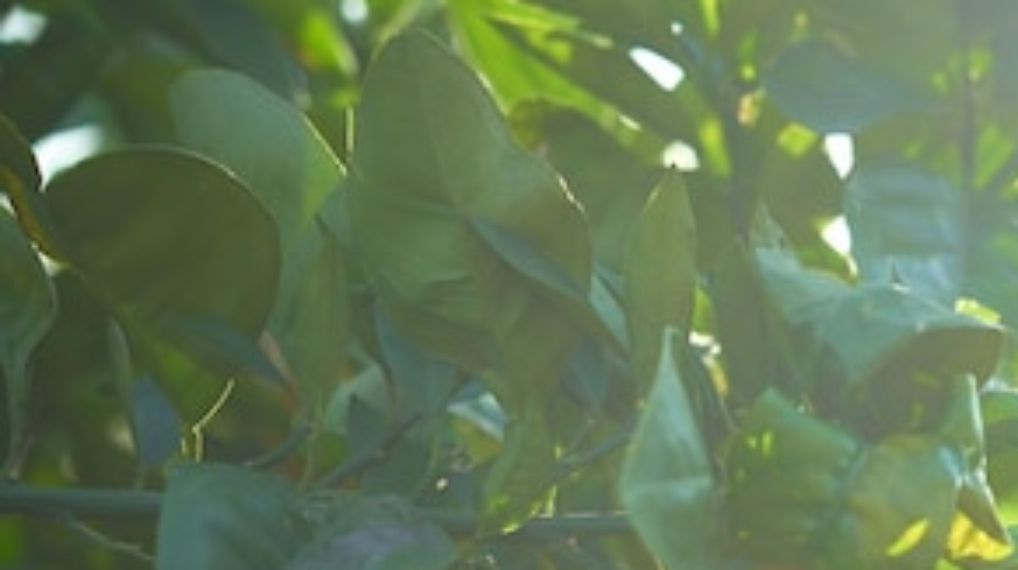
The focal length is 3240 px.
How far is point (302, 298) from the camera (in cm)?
68.0
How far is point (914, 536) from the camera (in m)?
0.61
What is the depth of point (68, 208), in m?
0.64
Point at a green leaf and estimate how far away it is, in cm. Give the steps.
Location: (467, 222)
Edge pixels: (386, 47), (540, 389)
Size in pixels = √((540 - 386)² + (389 - 47)²) = 375 px
Physical size ≈ 7.4 cm
Distance = focal length · physical size / size in pixels = 3240 · 7.4 / 375 = 63.9 cm
